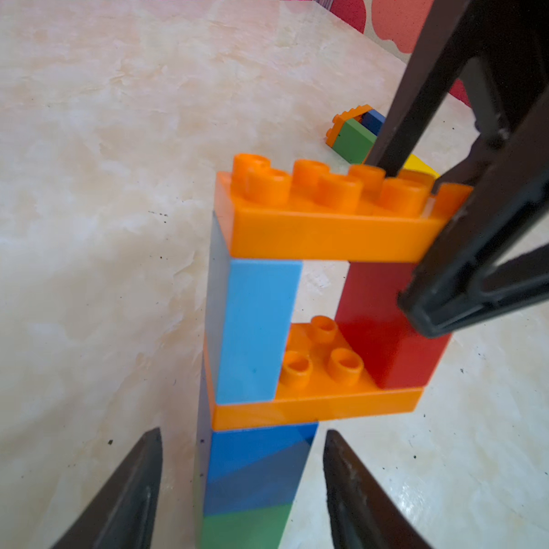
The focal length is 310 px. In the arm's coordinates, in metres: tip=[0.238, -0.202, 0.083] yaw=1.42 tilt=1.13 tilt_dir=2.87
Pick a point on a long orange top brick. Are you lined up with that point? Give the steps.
Long orange top brick: pixel (328, 233)
Going straight down, the gripper lands at: (242, 442)
Error right in the image ≈ 0.001 m
Error up in the image ≈ 0.023 m
Image right, in the arm's axes = (cos(yaw), sin(yaw)) = (cos(1.42), sin(1.42)) = (0.150, 0.989)
Image up, in the arm's axes = (-sin(yaw), cos(yaw)) = (-0.989, 0.150)
Move = error right · image right + error up · image up = 0.001 · (0.150, 0.989) + 0.023 · (-0.989, 0.150) = (-0.023, 0.004) m
Goal = tip + move = (0.238, -0.202) + (-0.023, 0.004) = (0.215, -0.198) m
Length of the move = √((-0.023)² + 0.004²) = 0.023 m
Lined up (within 0.02 m)? 0.023 ≥ 0.02, so no
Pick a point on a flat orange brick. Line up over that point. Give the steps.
Flat orange brick: pixel (312, 405)
Going straight down, the gripper lands at: (242, 442)
Error right in the image ≈ 0.010 m
Error up in the image ≈ 0.002 m
Image right, in the arm's axes = (cos(yaw), sin(yaw)) = (cos(1.42), sin(1.42)) = (0.150, 0.989)
Image up, in the arm's axes = (-sin(yaw), cos(yaw)) = (-0.989, 0.150)
Move = error right · image right + error up · image up = 0.010 · (0.150, 0.989) + 0.002 · (-0.989, 0.150) = (0.000, 0.010) m
Goal = tip + move = (0.238, -0.202) + (0.000, 0.010) = (0.238, -0.192) m
Length of the move = √(0.000² + 0.010²) = 0.010 m
Lined up already (within 0.02 m)? 0.010 < 0.02, so yes
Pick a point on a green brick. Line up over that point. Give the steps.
Green brick: pixel (354, 141)
Going straight down, the gripper lands at: (242, 442)
Error right in the image ≈ 0.137 m
Error up in the image ≈ 0.283 m
Image right, in the arm's axes = (cos(yaw), sin(yaw)) = (cos(1.42), sin(1.42)) = (0.150, 0.989)
Image up, in the arm's axes = (-sin(yaw), cos(yaw)) = (-0.989, 0.150)
Move = error right · image right + error up · image up = 0.137 · (0.150, 0.989) + 0.283 · (-0.989, 0.150) = (-0.259, 0.178) m
Goal = tip + move = (0.238, -0.202) + (-0.259, 0.178) = (-0.021, -0.024) m
Length of the move = √((-0.259)² + 0.178²) = 0.314 m
Lined up already (within 0.02 m)? 0.314 ≥ 0.02, so no
